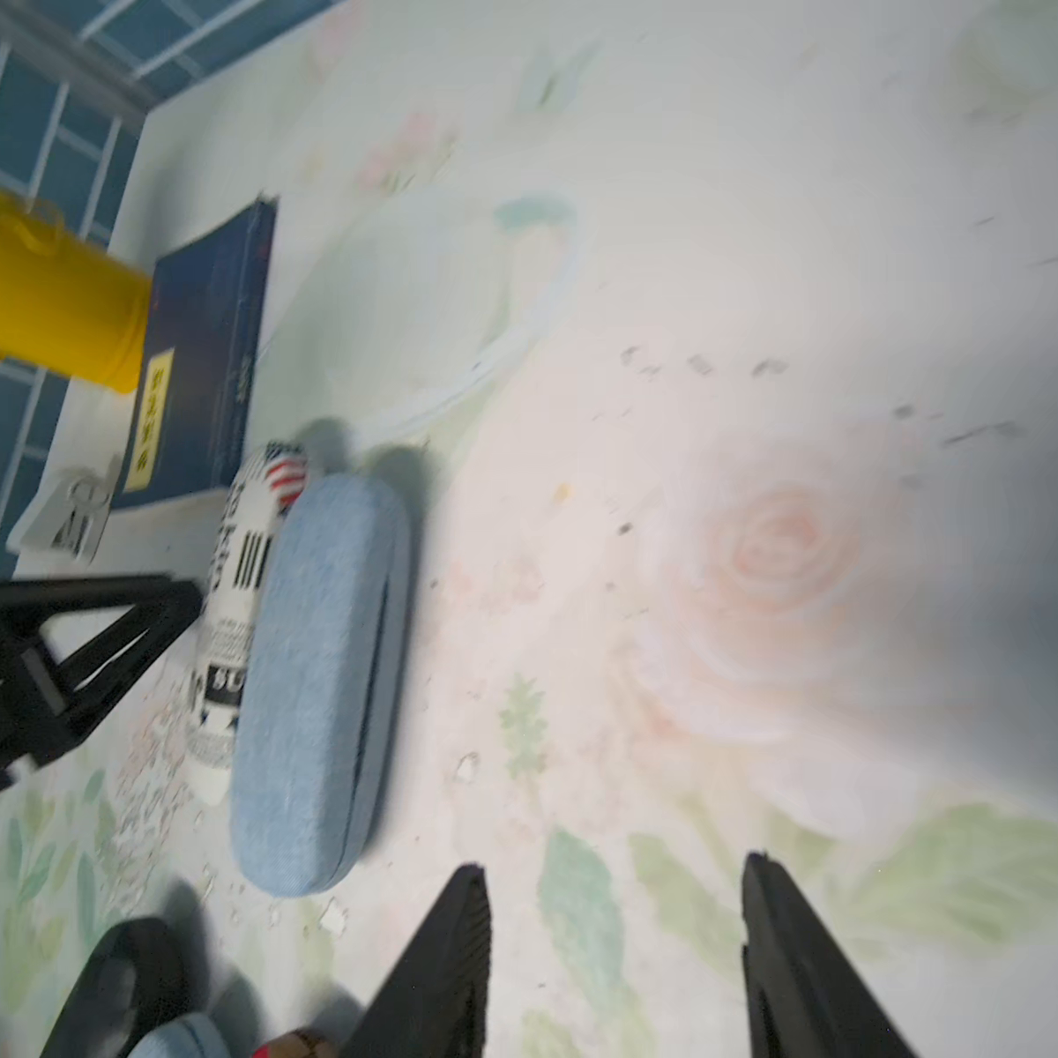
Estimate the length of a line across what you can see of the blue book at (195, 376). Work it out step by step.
Actual size ≈ 18.4 cm
Edge pixels: (173, 498), (224, 224)
Size in pixels = √((224 - 173)² + (498 - 224)²) = 279 px
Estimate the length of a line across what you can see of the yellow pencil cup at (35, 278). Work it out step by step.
Actual size ≈ 9.3 cm
Edge pixels: (12, 356), (54, 217)
Size in pixels = √((54 - 12)² + (356 - 217)²) = 145 px
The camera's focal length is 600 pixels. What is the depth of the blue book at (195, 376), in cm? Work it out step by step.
Distance from the camera = focal length × actual size / size in pixels = 600 × 18.4 / 279 = 39.6 cm
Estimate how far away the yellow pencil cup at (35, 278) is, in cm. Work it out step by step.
Distance from the camera = focal length × actual size / size in pixels = 600 × 9.3 / 145 = 38.5 cm
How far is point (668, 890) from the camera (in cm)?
18.4
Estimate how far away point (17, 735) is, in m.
0.225
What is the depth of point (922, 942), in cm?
15.0
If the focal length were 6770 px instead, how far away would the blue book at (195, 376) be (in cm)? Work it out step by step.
Distance from the camera = focal length × actual size / size in pixels = 6770 × 18.4 / 279 = 446.5 cm
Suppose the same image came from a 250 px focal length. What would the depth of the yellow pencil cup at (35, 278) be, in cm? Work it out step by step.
Distance from the camera = focal length × actual size / size in pixels = 250 × 9.3 / 145 = 16.0 cm
